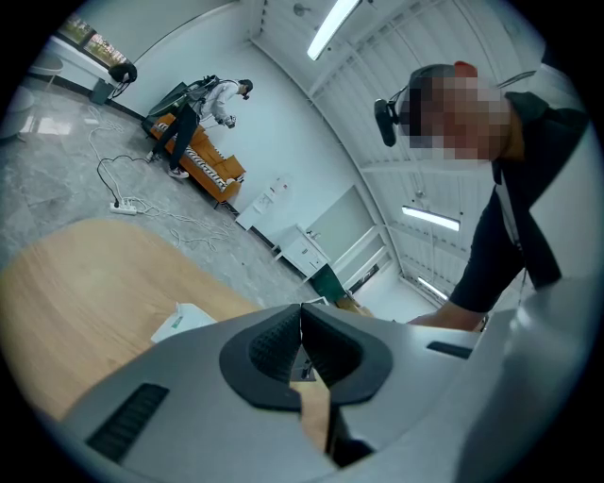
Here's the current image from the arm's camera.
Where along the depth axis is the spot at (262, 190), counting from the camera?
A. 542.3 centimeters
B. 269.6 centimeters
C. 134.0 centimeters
B
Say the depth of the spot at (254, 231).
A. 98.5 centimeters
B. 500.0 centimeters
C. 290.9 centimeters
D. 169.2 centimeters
C
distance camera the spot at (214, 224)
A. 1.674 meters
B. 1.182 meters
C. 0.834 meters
A
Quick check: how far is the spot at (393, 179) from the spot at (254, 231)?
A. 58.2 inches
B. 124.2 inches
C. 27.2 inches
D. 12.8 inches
B
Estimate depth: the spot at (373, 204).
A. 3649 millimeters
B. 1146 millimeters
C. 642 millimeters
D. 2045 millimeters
A
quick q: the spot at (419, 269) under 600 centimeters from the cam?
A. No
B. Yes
B
